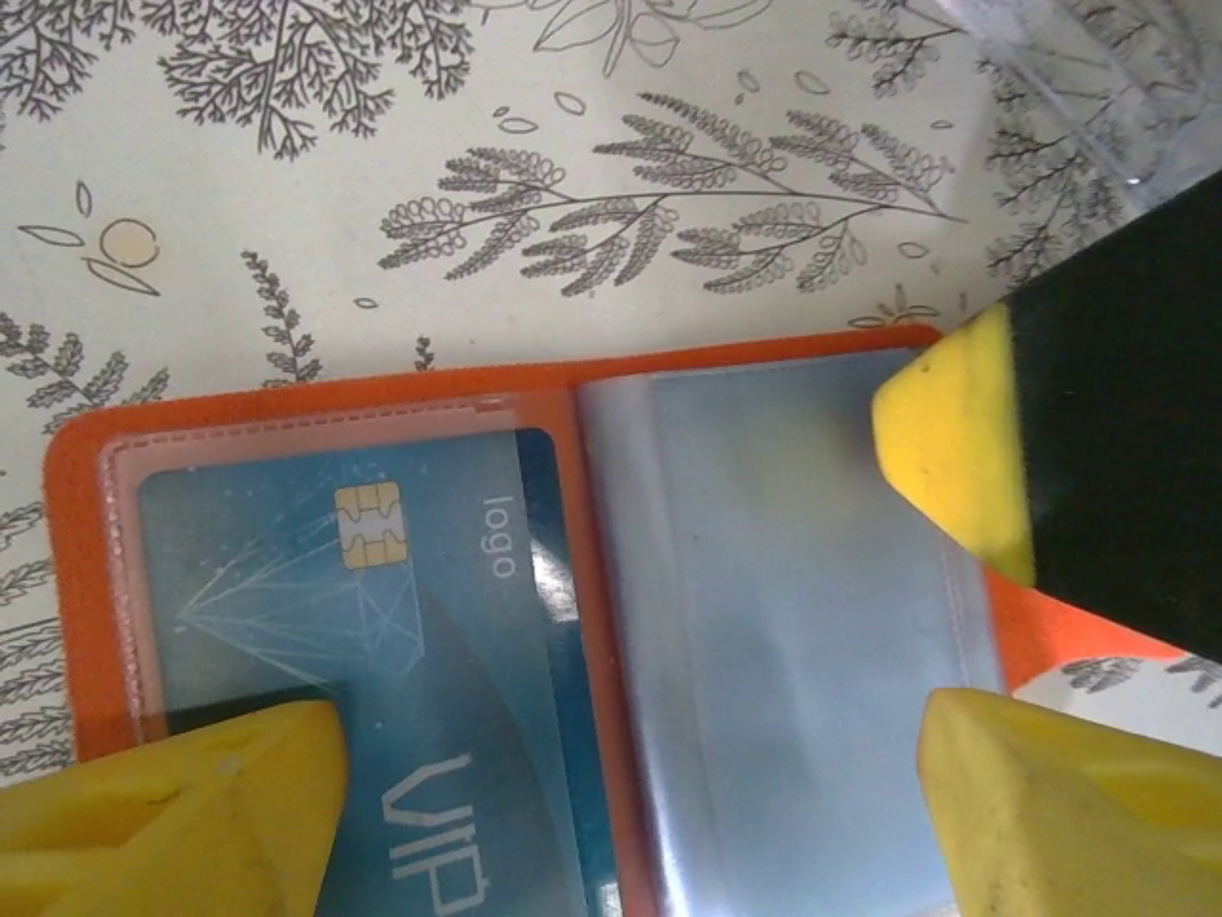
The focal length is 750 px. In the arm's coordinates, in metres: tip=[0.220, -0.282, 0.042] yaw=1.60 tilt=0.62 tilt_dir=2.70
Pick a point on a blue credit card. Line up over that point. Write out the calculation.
Blue credit card: pixel (382, 612)
Going straight down, the gripper lands at: (601, 707)
Gap right in the picture ~ -0.031 m
Gap up in the picture ~ 0.016 m
Picture right, in the arm's axes = (cos(yaw), sin(yaw)) = (cos(1.60), sin(1.60)) = (-0.029, 1.000)
Picture up, in the arm's axes = (-sin(yaw), cos(yaw)) = (-1.000, -0.029)
Move = gap right * picture right + gap up * picture up = -0.031 * (-0.029, 1.000) + 0.016 * (-1.000, -0.029) = (-0.015, -0.031) m
New position = tip + move = (0.220, -0.282) + (-0.015, -0.031) = (0.205, -0.313) m
Distance to move = sqrt((-0.015)**2 + (-0.031)**2) = 0.034 m
Lined up before moving (within 0.02 m)? 0.034 >= 0.02, so no
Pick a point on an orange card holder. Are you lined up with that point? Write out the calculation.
Orange card holder: pixel (382, 383)
Going straight down, the gripper lands at: (601, 707)
Gap right in the picture ~ -0.031 m
Gap up in the picture ~ 0.048 m
Picture right, in the arm's axes = (cos(yaw), sin(yaw)) = (cos(1.60), sin(1.60)) = (-0.029, 1.000)
Picture up, in the arm's axes = (-sin(yaw), cos(yaw)) = (-1.000, -0.029)
Move = gap right * picture right + gap up * picture up = -0.031 * (-0.029, 1.000) + 0.048 * (-1.000, -0.029) = (-0.047, -0.032) m
New position = tip + move = (0.220, -0.282) + (-0.047, -0.032) = (0.173, -0.314) m
Distance to move = sqrt((-0.047)**2 + (-0.032)**2) = 0.057 m
Lined up (within 0.02 m)? 0.057 >= 0.02, so no
